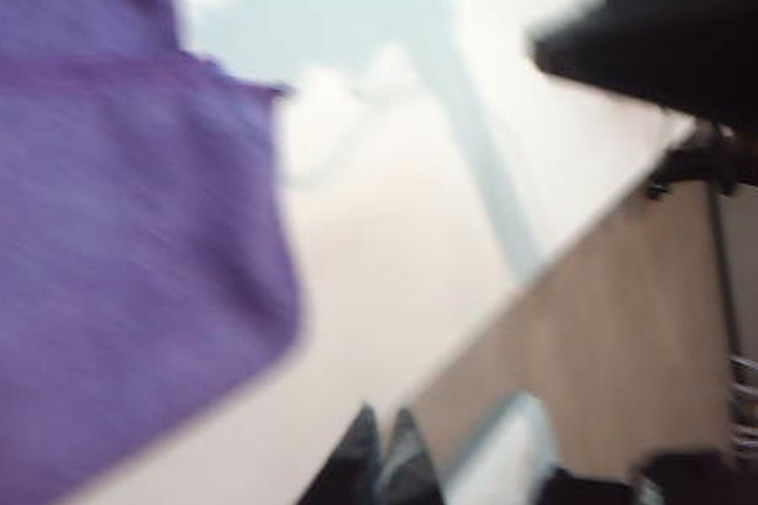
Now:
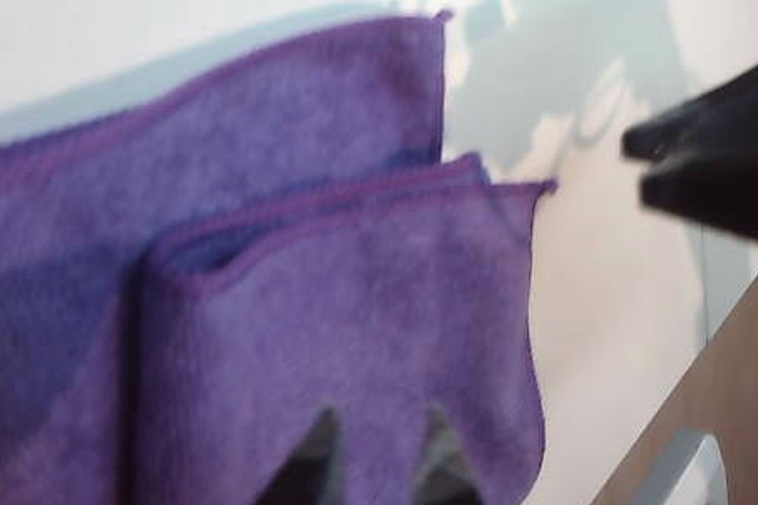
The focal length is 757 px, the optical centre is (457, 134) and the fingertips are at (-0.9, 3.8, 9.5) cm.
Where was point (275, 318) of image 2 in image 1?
[27, 149]
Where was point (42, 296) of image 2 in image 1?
out of view
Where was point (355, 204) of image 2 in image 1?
[95, 74]
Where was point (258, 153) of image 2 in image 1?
[1, 21]
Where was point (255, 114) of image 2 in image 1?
out of view
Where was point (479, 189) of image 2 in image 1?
[211, 78]
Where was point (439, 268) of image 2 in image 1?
[178, 137]
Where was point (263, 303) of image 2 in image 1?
[13, 132]
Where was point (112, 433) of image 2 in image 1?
out of view
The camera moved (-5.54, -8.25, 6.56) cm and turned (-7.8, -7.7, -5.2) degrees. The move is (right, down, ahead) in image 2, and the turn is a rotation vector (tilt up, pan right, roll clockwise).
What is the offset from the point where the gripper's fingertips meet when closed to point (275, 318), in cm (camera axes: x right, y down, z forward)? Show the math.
Match in image 1: (27, 149)
Lens distortion: small
With the camera's turn undone = (27, 149) rotated by (7.8, 7.7, 5.2) degrees = (154, 15)
Parallax in y = 15 - 318 = -303 px
Pixels from centre = 15 - 134 = -119 px
Depth = (focal length * move down - pixels from centre * move ahead) / parallax = (757 * (-8.25) - (-119) * 6.56) / (-303) = (-6245.25 - (-780.64)) / (-303) = -5464.61 / (-303) = 18.0 cm
Right of the camera = (x - centre x) * depth / focal length = (275 - 457) * 18.0 / 757 = -4.3 cm
Down from the camera = (y - centre y) * depth / focal length = (318 - 134) * 18.0 / 757 = 4.4 cm
From the fingertips = (right, down, depth) - fingertips = (-4.3, 4.4, 18.0) - (-0.9, 3.8, 9.5) = (-3.4, 0.6, 8.5) cm
Would the fingertips close on that exact spot? no
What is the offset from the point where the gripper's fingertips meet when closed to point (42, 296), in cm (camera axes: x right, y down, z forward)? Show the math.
Match in image 1: out of view, so can't triangulate
Depth ≈ 13.5 cm
Right of the camera = (x - centre x) * depth / focal length = (42 - 457) * 13.5 / 757 = -7.4 cm
Down from the camera = (y - centre y) * depth / focal length = (296 - 134) * 13.5 / 757 = 2.9 cm
From the fingertips = (right, down, depth) - fingertips = (-7.4, 2.9, 13.5) - (-0.9, 3.8, 9.5) = (-6.5, -0.9, 4.0) cm
Would the fingertips close on that exact spot? no
